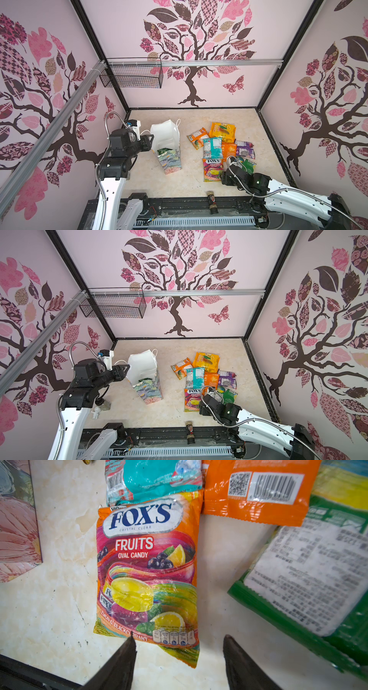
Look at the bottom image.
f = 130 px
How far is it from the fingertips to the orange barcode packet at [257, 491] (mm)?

123

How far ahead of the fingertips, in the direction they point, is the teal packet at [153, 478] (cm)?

8.8

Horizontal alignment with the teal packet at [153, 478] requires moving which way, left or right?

left

